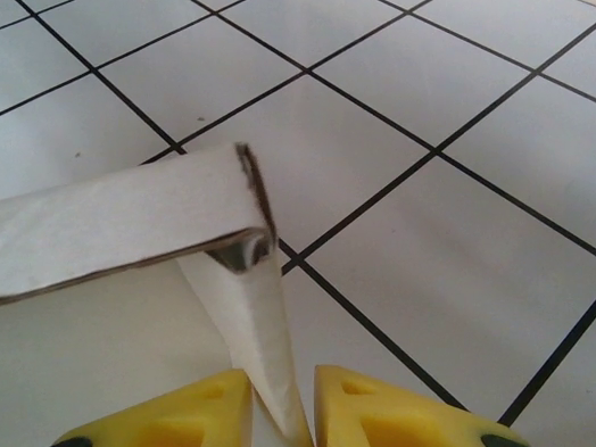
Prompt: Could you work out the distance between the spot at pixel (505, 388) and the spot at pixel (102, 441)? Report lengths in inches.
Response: 6.0

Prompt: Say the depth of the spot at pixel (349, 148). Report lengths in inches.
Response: 9.6

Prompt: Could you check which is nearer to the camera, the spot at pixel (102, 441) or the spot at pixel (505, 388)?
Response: spot at pixel (102, 441)

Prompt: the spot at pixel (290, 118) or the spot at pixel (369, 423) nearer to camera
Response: spot at pixel (369, 423)

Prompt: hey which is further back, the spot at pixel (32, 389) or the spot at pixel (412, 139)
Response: spot at pixel (412, 139)

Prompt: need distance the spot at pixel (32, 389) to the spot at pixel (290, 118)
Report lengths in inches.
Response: 7.2

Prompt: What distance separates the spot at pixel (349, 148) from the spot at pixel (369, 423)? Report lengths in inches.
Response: 7.5

